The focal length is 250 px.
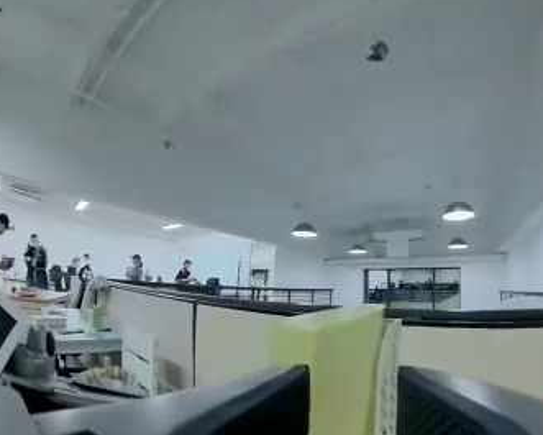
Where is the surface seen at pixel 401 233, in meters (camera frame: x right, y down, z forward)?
(3.259, 0.373, 5.705)

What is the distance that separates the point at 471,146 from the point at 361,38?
2.458m

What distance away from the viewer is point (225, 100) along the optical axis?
3.489m

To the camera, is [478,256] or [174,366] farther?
[478,256]

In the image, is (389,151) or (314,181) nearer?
(389,151)

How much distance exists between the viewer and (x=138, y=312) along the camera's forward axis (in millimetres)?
1489

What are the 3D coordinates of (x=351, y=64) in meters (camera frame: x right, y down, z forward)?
(0.783, -1.740, 2.503)

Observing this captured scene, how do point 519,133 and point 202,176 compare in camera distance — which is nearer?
point 519,133

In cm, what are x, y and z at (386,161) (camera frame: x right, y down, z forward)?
(196.1, -104.3, 403.6)

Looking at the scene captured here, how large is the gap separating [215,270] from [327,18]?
5.618 meters

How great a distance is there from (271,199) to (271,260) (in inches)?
72.05

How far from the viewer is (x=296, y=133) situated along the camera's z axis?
395.6 centimetres

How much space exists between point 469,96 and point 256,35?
100.32 inches

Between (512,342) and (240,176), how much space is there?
534.3 cm

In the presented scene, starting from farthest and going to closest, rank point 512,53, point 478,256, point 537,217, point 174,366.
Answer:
point 478,256 > point 537,217 > point 512,53 > point 174,366

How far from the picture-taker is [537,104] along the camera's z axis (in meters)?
1.699

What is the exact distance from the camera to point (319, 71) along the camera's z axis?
271.1 cm

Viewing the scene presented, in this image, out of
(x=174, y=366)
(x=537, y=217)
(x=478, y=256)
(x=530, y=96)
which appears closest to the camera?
(x=174, y=366)

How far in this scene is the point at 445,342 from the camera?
1.467ft

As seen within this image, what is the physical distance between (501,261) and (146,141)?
7782 mm

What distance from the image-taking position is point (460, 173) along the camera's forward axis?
3606 millimetres

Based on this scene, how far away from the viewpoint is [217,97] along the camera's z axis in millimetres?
3434

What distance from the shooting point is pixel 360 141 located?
12.398ft
